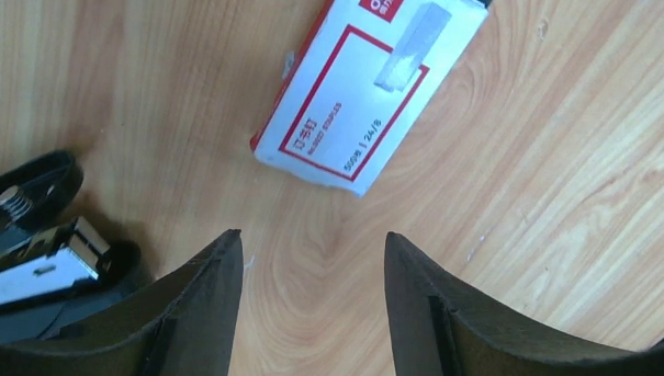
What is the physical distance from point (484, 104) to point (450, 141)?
0.016 meters

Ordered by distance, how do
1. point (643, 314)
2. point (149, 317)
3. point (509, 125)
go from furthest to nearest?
point (643, 314) → point (509, 125) → point (149, 317)

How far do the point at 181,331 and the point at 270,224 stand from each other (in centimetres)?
9.6

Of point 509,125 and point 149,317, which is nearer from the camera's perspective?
point 149,317

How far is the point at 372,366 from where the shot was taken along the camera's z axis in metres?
0.223

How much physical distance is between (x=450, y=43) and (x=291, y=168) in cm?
5.8

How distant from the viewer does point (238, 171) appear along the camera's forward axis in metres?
0.160

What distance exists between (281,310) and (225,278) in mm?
87

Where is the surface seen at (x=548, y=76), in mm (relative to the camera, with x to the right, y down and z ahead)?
(68, -35, 150)

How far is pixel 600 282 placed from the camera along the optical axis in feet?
0.670

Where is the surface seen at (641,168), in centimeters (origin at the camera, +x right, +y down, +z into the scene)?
(11.2, -0.7, 17.3)

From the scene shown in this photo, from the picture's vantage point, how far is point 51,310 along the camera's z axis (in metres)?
0.151

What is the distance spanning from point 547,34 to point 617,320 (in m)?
0.147

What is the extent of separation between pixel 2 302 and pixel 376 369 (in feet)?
0.513

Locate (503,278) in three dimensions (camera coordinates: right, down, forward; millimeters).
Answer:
(71, 38, 198)

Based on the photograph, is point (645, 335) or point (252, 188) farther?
point (645, 335)

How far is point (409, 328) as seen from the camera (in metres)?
0.109

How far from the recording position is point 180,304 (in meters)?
0.086

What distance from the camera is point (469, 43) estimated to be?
0.142m

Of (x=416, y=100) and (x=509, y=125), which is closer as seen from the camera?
(x=416, y=100)

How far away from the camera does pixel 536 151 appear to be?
0.165m

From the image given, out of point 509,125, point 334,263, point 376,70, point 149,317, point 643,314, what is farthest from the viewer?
point 643,314

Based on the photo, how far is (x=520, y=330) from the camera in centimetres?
7.7
